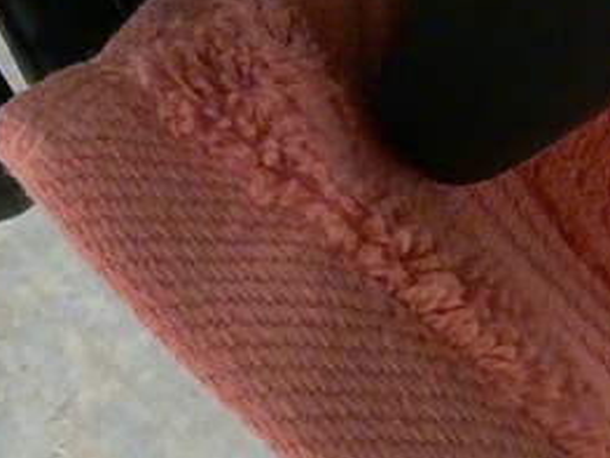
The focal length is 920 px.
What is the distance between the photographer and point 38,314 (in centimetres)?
61.9

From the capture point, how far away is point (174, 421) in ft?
2.121

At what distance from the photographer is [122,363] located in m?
0.637

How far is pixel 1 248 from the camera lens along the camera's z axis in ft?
2.014

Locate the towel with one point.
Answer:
[606,410]

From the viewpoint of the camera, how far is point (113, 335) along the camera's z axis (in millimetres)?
637

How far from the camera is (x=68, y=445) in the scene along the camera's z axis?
2.031ft

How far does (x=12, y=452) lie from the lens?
606mm
